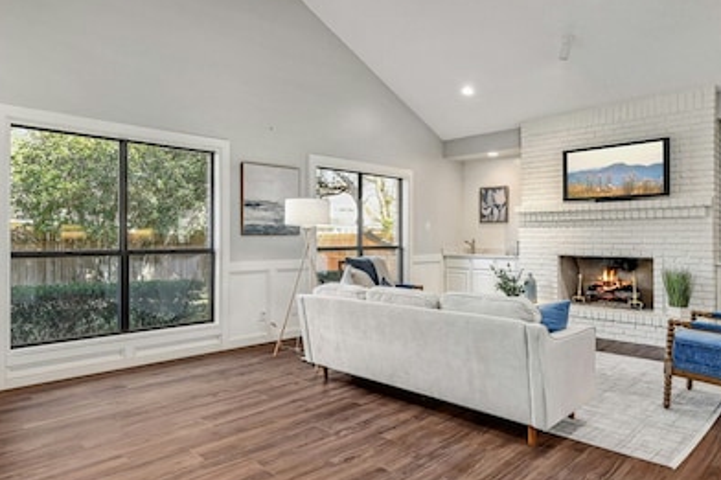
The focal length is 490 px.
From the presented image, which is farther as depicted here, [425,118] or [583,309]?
[425,118]

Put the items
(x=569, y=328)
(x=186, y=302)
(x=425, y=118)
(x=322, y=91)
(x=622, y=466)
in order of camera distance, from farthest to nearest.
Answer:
(x=425, y=118)
(x=322, y=91)
(x=186, y=302)
(x=569, y=328)
(x=622, y=466)

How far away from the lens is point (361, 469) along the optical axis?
8.32 feet

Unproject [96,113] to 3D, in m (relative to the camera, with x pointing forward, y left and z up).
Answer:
(4.21, 2.33, 1.11)

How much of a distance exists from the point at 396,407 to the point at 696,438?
5.96ft

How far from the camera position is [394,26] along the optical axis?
591 centimetres

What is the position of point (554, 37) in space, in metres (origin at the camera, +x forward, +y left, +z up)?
(5.43, -2.07, 2.17)

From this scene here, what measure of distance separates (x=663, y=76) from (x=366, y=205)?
147 inches

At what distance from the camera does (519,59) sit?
19.2ft

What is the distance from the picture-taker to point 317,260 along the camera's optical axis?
20.2 feet

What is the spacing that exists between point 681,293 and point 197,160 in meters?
5.38

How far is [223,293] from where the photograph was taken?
5080 mm

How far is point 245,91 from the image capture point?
5306 mm

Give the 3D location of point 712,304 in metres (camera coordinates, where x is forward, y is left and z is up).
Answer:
(5.47, -3.79, -0.70)

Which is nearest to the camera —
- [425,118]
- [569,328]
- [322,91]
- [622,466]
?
[622,466]

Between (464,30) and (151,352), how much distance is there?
4809 millimetres

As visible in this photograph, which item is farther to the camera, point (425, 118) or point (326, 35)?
point (425, 118)

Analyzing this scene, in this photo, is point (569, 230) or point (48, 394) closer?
point (48, 394)

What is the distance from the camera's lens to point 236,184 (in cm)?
522

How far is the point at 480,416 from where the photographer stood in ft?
11.0

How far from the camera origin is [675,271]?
224 inches

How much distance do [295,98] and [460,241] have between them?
4.04 meters

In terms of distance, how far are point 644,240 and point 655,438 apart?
3.57 m
